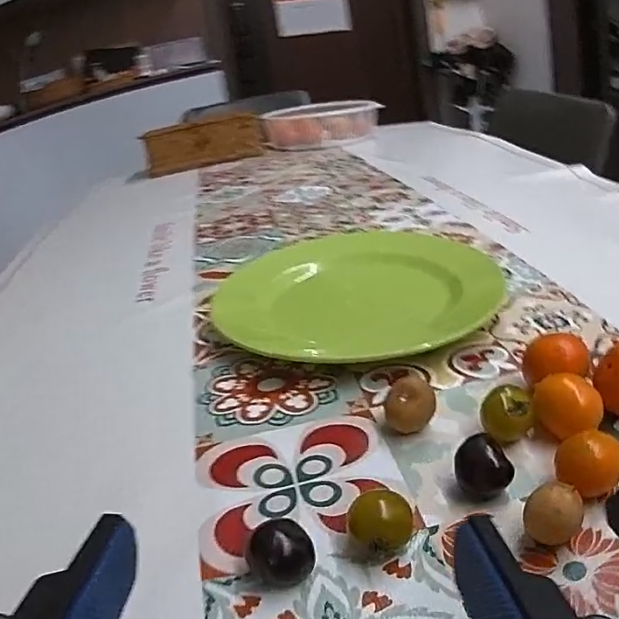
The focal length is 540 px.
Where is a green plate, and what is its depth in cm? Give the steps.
Location: (358, 295)
Edges: (212, 307), (508, 287)
Size in pixels = sqrt((508 - 212)^2 + (307 - 287)^2) = 297 px
Physical size: about 21.6 cm
Depth = focal length * physical size / size in pixels = 540 * 21.6 / 297 = 39.3 cm
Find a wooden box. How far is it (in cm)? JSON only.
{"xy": [203, 142], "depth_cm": 105.2}
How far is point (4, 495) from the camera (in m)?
0.281
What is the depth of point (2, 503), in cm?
27.4
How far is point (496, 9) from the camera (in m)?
1.854
